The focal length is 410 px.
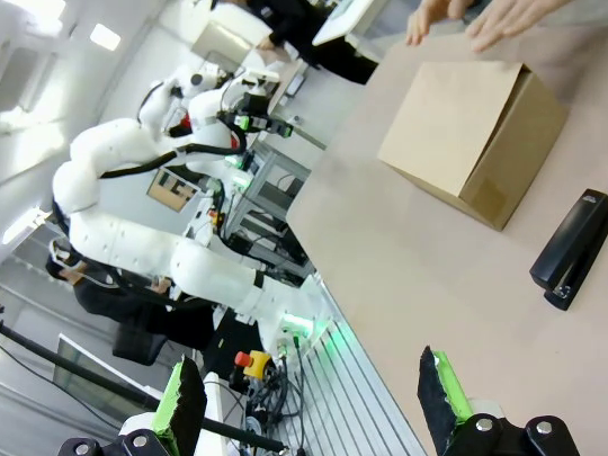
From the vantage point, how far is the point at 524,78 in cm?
41.4

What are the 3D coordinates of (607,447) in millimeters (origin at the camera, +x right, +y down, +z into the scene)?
(251, 177, 236)

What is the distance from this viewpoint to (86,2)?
2.810m

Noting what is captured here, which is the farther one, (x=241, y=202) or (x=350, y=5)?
(x=241, y=202)

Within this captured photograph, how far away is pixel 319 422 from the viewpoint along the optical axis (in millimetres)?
820

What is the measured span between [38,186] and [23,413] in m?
2.684

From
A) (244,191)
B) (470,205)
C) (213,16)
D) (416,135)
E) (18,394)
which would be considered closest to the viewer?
(470,205)

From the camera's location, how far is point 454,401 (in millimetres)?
105

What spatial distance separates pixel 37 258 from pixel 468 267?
4.808 m

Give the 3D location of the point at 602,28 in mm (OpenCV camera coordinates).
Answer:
(419, -287, 420)

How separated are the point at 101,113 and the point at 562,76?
6369 mm

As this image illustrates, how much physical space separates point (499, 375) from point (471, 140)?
268mm

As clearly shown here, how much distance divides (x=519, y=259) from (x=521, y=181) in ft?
0.319

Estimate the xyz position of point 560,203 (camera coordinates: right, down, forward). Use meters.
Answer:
(0.290, -0.031, 0.404)

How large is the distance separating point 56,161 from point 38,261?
1334mm

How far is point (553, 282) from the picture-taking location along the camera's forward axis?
33.1 cm

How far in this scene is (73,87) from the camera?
12.338ft

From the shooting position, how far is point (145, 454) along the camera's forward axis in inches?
3.48

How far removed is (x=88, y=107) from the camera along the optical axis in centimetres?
475.8

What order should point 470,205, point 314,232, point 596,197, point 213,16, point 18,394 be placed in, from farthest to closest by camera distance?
point 213,16
point 18,394
point 314,232
point 470,205
point 596,197

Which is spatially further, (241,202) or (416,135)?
(241,202)

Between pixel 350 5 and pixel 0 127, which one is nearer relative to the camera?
pixel 350 5

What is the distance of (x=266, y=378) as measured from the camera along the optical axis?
1059mm
